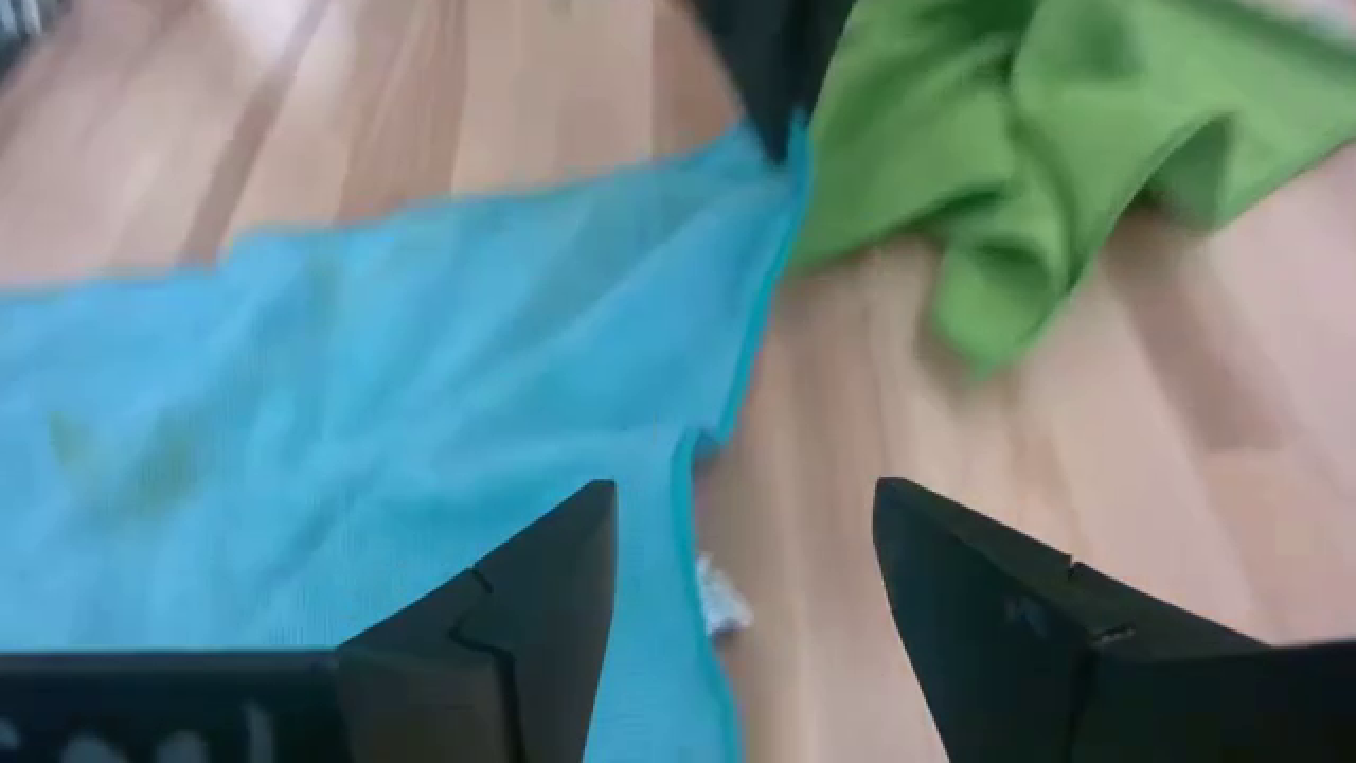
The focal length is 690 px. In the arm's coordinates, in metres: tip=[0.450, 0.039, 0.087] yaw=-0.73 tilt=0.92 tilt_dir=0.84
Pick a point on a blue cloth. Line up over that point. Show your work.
Blue cloth: at (308, 414)
Spot straight below the gripper: (718, 639)
Offset right in the picture ≈ -0.137 m
Offset up in the picture ≈ 0.072 m
Picture right, in the arm's axes = (cos(yaw), sin(yaw)) = (cos(-0.73), sin(-0.73)) = (0.745, -0.667)
Picture up, in the arm's axes = (-sin(yaw), cos(yaw)) = (0.667, 0.745)
Move = offset right × picture right + offset up × picture up = -0.137 × (0.745, -0.667) + 0.072 × (0.667, 0.745) = (-0.054, 0.145) m
Target = tip + move = (0.450, 0.039) + (-0.054, 0.145) = (0.396, 0.184) m
Length of the move = √((-0.054)² + 0.145²) = 0.155 m
Lined up before moving (within 0.02 m)? 0.155 ≥ 0.02, so no
